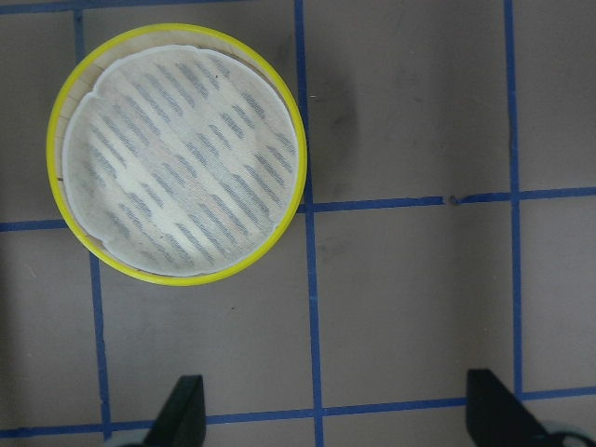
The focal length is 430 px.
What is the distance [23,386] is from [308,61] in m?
0.484

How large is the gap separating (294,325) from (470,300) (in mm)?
211

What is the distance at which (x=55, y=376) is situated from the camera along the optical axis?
48.3 centimetres

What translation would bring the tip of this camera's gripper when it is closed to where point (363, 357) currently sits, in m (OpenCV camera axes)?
(0.060, 0.101, 0.348)

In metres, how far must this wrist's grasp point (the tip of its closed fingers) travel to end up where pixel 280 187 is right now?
0.296

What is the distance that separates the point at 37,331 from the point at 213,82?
0.336m

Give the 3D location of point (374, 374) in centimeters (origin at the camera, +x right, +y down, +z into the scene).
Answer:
(8.4, 18.3, 51.0)

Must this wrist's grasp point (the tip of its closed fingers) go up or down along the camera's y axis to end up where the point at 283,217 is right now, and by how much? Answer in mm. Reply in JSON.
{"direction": "up", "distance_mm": 63}

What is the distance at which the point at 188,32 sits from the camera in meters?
0.397

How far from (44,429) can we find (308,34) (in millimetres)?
535

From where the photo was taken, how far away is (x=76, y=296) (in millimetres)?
477

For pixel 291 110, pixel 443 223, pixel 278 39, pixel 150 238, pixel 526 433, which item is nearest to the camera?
pixel 526 433

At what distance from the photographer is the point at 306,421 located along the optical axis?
0.508 meters

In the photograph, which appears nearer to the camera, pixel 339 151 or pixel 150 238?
pixel 150 238

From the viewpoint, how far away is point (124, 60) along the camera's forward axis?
1.371ft

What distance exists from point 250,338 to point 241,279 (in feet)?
0.228

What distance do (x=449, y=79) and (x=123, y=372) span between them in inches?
19.55

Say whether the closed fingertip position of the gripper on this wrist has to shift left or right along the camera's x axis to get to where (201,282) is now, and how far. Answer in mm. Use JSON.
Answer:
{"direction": "left", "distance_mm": 111}

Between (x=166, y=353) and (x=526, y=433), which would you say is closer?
(x=526, y=433)

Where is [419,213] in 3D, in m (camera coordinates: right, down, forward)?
(0.134, -0.008, 0.497)

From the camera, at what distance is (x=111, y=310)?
481mm

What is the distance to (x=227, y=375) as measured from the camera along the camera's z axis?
1.631 ft

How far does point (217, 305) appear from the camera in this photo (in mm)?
490

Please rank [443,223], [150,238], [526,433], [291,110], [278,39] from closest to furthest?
[526,433]
[291,110]
[150,238]
[278,39]
[443,223]

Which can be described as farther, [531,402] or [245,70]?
[531,402]

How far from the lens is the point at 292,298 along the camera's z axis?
0.495 metres

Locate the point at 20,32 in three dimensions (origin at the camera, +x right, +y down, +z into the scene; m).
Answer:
(-0.298, -0.199, 0.450)
